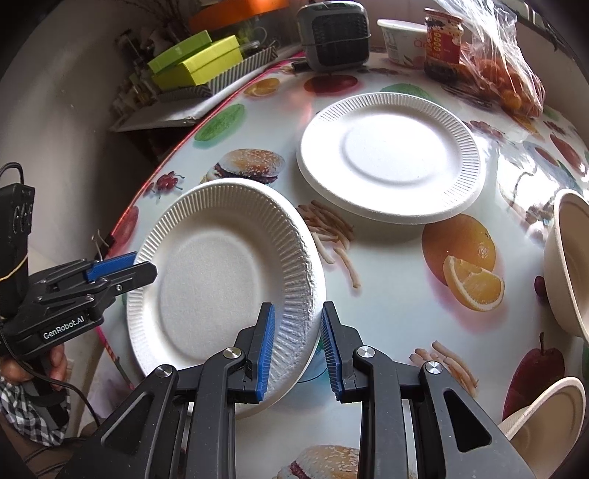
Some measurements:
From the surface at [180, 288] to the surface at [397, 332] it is 6.2 inches.
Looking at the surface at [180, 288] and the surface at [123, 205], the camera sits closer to the surface at [180, 288].
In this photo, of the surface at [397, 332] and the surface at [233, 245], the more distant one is the surface at [233, 245].
